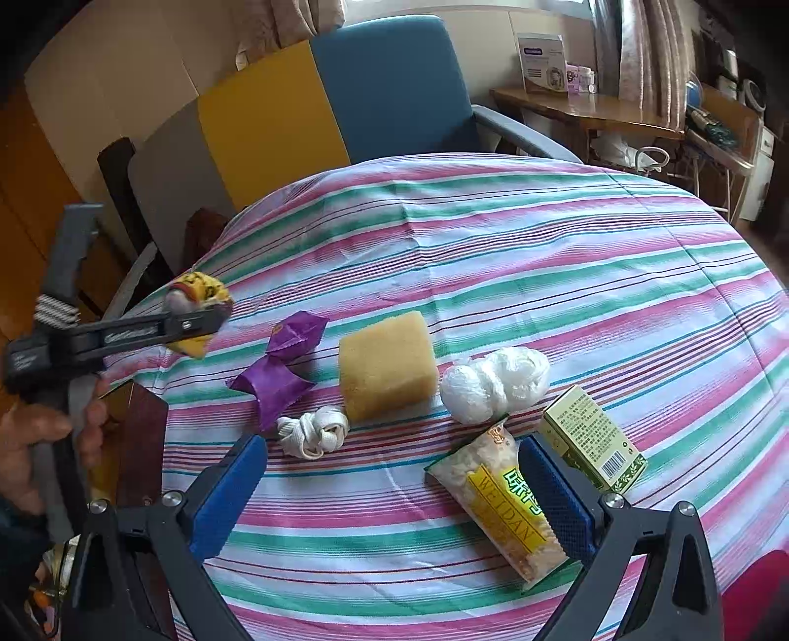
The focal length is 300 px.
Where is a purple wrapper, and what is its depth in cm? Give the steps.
Pixel: (281, 370)
Endpoints: (265, 350), (311, 388)
Size in the image = √((311 − 265)² + (388 − 350)²) = 60 px
Actual size ≈ 4.7 cm
Distance from the camera = focal length × actual size ÷ size in the image = 300 × 4.7 ÷ 60 = 23.5 cm
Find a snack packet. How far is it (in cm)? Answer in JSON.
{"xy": [503, 503], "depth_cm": 13.5}
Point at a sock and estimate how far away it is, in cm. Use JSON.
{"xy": [200, 291], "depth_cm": 19.2}
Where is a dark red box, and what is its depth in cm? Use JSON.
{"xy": [143, 434], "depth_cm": 21.3}
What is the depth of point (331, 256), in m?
0.330
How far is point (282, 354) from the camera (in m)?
0.230
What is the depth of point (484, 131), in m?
0.678
